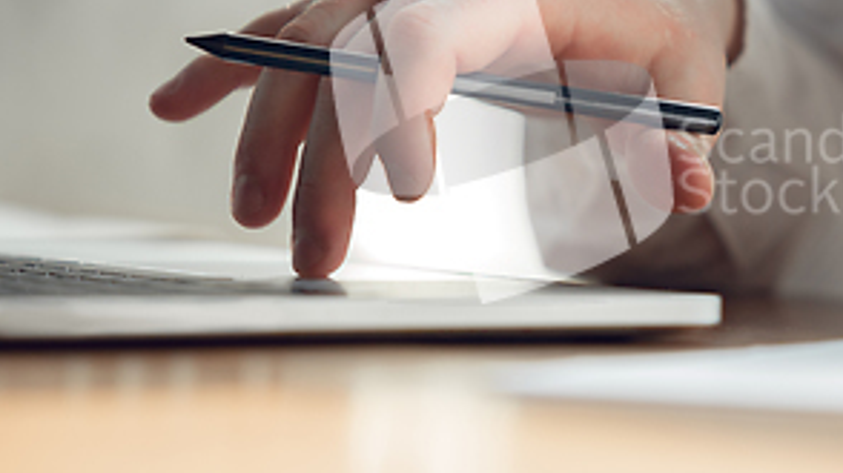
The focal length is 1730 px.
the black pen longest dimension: 140 mm
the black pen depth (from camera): 441 mm
